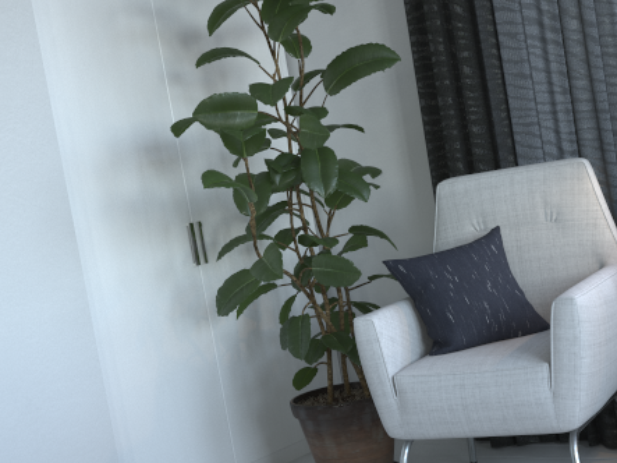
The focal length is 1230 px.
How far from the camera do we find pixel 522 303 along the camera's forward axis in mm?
3218

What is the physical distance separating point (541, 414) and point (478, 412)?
0.15 metres

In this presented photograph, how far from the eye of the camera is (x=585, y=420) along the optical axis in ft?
9.59

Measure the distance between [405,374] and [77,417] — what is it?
0.85 m

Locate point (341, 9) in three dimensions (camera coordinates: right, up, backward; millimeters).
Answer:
(104, 711, -4006)

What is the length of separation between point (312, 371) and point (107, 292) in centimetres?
65

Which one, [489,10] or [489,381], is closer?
[489,381]

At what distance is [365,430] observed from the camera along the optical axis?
3.46 m

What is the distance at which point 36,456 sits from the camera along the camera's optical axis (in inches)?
119

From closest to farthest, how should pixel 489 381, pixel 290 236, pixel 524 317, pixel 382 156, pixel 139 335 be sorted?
1. pixel 489 381
2. pixel 524 317
3. pixel 139 335
4. pixel 290 236
5. pixel 382 156

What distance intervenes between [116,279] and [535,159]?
1235mm

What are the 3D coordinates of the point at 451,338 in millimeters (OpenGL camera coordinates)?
(361, -270, -3142)

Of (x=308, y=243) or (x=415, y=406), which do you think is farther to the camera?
(x=308, y=243)

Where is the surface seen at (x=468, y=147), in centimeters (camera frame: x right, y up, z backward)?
(47, 25, -367)

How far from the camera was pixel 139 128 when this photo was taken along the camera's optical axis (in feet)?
11.8

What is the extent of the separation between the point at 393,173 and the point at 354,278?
75 centimetres

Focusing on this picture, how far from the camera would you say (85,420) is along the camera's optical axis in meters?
3.16

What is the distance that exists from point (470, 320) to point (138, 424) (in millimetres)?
989

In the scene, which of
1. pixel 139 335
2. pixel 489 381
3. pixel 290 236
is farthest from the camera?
pixel 290 236

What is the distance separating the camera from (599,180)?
3.39m

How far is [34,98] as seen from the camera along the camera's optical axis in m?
3.15

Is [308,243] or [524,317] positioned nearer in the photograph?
[524,317]

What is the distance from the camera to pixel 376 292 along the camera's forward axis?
4087 mm
